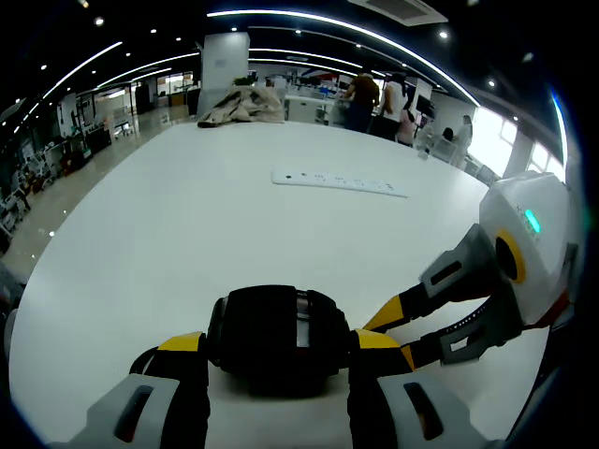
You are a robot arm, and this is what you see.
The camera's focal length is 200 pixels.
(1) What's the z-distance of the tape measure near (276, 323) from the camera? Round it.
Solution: Approximately 3 in.
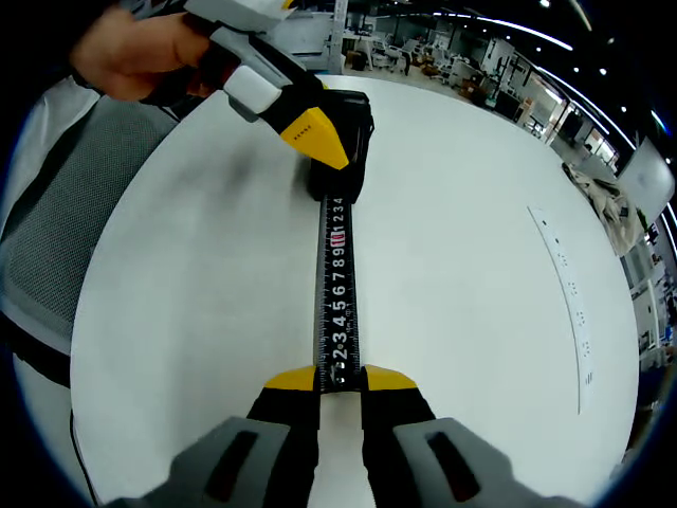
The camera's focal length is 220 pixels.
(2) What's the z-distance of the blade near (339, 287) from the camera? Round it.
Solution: Approximately 5 in.
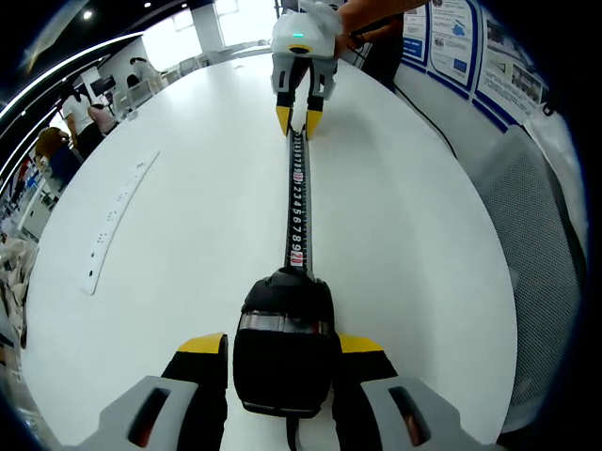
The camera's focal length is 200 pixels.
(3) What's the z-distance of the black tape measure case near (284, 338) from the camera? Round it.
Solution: Approximately 3 in.
